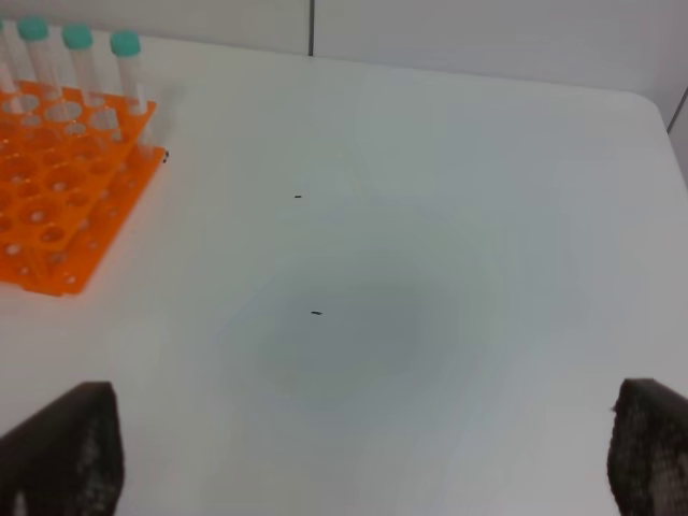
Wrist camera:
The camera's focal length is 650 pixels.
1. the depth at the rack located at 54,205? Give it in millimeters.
471
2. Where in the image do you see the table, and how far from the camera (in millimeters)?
430,270, 513 millimetres
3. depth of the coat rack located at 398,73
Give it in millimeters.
not found
